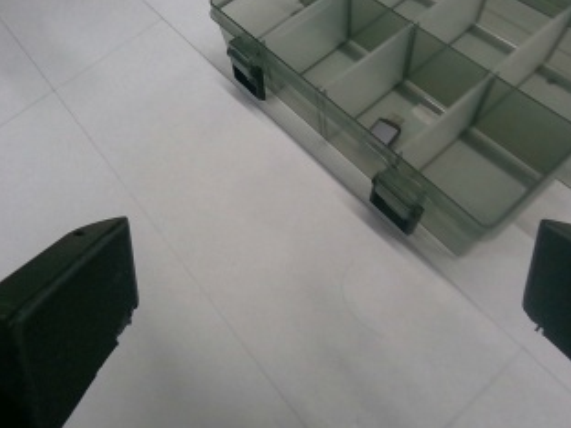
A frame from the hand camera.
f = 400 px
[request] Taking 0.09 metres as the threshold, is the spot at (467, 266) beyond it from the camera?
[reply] Yes.
